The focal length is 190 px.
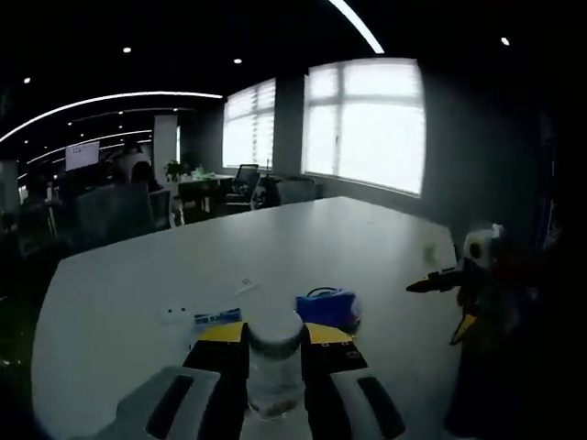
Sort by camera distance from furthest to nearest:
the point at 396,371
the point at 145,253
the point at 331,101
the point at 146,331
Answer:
the point at 331,101 → the point at 145,253 → the point at 146,331 → the point at 396,371

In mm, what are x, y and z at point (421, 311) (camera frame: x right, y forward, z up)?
(363, 395, -208)

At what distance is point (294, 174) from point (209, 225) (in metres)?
2.182

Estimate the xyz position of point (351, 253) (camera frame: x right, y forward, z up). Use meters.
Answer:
(0.248, 0.695, -0.076)

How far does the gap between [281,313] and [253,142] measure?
12.742ft

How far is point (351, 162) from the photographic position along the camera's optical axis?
220.1 cm

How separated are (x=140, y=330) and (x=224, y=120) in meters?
4.891

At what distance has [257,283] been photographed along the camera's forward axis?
1.706 ft

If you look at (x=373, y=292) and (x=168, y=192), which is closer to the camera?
(x=373, y=292)

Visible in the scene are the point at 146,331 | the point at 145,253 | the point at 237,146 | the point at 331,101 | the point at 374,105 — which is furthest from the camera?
the point at 237,146

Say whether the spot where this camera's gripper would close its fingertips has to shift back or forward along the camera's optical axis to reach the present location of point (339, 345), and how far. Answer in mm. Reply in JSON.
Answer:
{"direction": "back", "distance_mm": 44}

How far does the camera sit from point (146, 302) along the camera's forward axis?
39.7cm

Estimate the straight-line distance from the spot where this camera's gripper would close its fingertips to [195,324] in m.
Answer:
0.336

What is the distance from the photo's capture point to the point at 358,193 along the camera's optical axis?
2.202 meters

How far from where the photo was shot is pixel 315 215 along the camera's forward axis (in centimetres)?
109.5

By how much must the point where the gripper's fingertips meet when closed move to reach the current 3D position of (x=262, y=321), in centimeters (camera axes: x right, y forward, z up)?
(-0.9, -2.6, 0.3)

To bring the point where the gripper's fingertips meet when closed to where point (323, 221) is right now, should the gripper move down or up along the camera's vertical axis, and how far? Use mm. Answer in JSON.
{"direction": "up", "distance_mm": 112}

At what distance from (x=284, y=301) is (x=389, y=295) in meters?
0.291

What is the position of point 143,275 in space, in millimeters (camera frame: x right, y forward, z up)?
(-453, 496, -136)

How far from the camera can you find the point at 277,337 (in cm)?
8.8

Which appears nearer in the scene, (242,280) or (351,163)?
(242,280)

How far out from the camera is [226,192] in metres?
2.962

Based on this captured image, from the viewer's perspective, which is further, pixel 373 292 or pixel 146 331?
pixel 373 292

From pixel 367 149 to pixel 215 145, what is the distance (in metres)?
3.985

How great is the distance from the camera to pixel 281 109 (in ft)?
8.906

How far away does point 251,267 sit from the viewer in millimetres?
596

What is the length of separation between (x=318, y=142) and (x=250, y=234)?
2.164 metres
